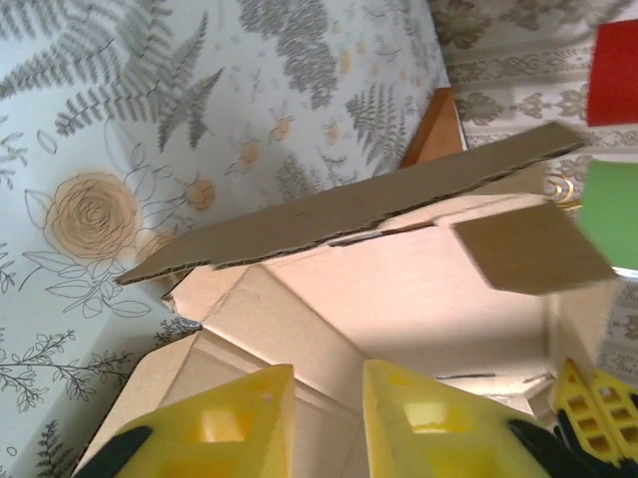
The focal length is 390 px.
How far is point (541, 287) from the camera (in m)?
0.14
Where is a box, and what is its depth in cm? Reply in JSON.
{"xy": [435, 268], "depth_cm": 22.4}
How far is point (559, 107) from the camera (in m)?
0.51
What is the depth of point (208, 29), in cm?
20.7
